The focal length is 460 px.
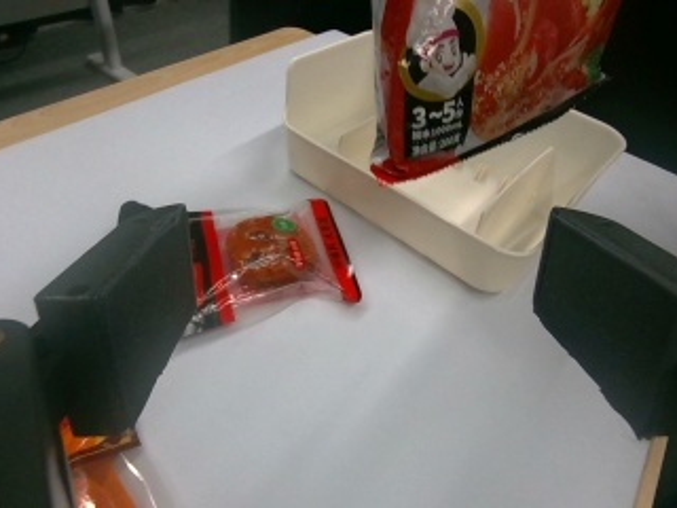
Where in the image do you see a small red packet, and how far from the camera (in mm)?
(265, 255), 302 mm

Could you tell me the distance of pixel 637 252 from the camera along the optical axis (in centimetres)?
7.6

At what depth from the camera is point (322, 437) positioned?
0.246m

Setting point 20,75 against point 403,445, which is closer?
point 403,445

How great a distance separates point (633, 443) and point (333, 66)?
0.349m

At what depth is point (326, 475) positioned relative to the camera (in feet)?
0.765

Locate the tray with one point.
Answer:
(345, 159)

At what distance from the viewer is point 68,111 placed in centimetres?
45.9

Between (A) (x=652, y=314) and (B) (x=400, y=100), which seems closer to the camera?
(A) (x=652, y=314)

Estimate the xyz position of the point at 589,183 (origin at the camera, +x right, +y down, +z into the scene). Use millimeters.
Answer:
(173, -49, 315)

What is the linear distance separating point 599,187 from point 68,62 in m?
2.039

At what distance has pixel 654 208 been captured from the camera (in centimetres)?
43.8

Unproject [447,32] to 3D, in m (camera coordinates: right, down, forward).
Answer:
(0.044, -0.088, 0.182)

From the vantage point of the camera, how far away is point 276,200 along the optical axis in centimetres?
37.6

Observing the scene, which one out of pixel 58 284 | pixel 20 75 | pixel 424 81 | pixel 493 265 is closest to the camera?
pixel 58 284

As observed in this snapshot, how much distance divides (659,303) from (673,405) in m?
0.016

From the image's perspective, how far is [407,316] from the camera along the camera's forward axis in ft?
1.017

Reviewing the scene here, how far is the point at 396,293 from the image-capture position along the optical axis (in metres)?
0.324

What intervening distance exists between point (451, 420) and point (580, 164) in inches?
9.15
